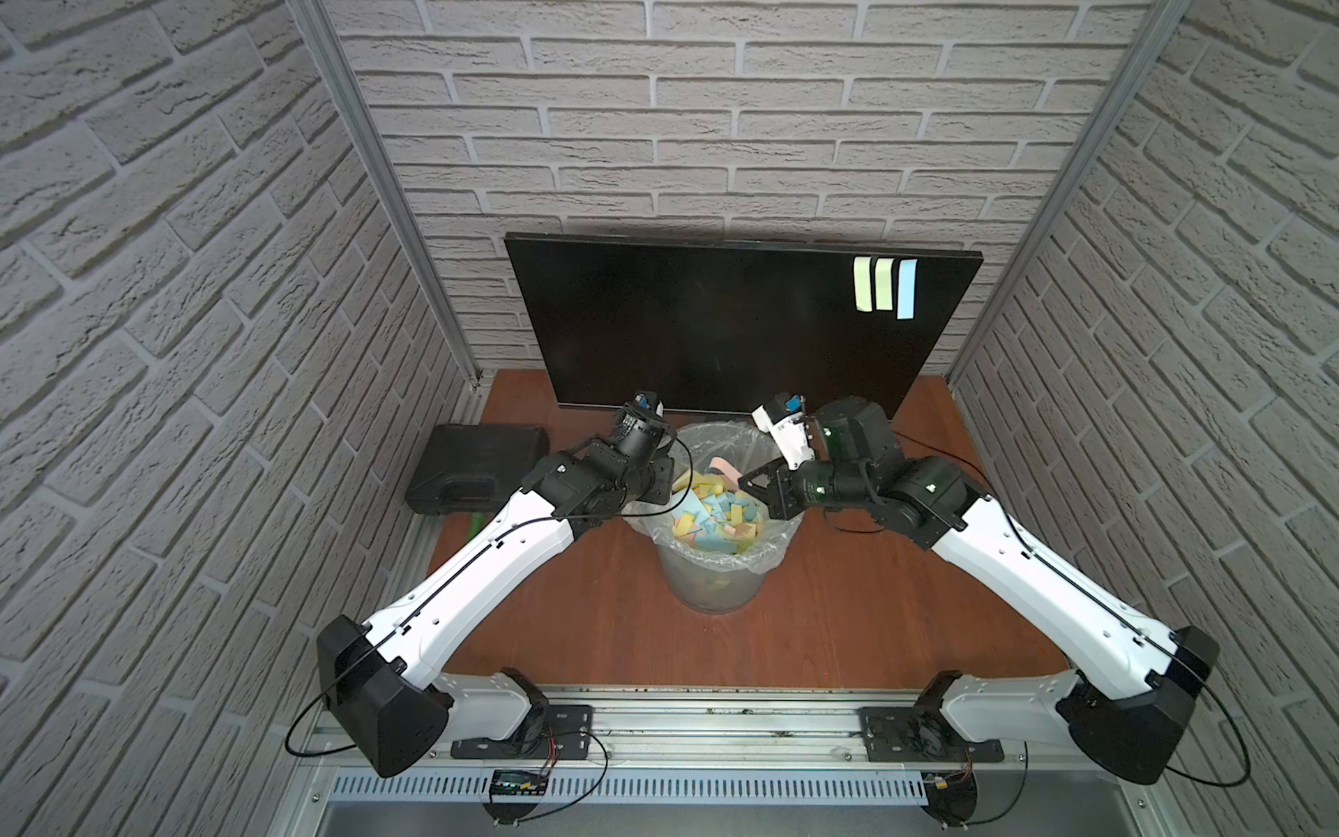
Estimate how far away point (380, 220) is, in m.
0.90
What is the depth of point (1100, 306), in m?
0.82
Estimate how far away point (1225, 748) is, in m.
0.64
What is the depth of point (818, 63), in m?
0.76
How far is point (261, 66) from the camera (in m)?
0.64
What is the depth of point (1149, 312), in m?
0.73
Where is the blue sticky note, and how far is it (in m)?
(907, 267), 0.646 m
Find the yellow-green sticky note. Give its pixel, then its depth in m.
(883, 266), 0.651 m
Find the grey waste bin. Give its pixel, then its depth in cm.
(699, 586), 77.0 cm
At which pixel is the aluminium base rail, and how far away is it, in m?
(882, 743), 0.745 m
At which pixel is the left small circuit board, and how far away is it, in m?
(505, 782), 0.735 m
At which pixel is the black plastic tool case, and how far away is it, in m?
(454, 474), 0.959 m
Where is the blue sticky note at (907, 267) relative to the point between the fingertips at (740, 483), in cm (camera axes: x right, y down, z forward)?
20.7, -28.3, -5.6
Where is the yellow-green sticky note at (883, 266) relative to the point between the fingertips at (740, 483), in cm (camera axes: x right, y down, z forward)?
17.9, -28.6, -5.0
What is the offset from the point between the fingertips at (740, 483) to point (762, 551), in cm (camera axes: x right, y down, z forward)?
2.3, 8.3, -4.5
